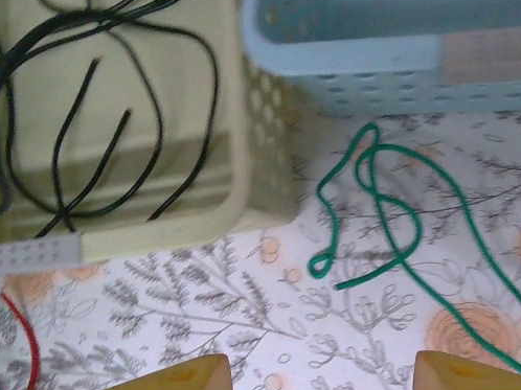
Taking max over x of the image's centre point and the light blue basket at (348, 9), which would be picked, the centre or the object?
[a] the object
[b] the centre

a

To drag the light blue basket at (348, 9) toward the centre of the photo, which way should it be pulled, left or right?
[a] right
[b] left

b

